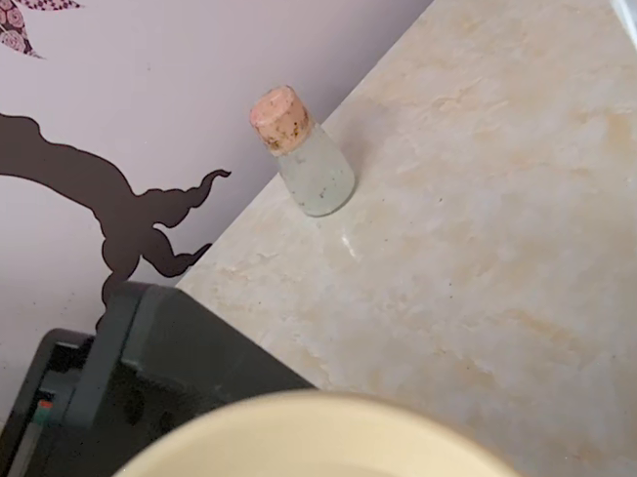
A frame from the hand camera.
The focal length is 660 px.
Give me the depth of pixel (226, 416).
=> 8.8 cm from the camera.
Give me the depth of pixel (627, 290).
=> 44.8 cm from the camera.
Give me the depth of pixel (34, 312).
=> 69.7 cm from the camera.
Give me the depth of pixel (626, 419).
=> 39.4 cm from the camera.
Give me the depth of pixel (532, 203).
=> 53.6 cm from the camera.
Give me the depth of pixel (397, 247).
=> 58.0 cm from the camera.
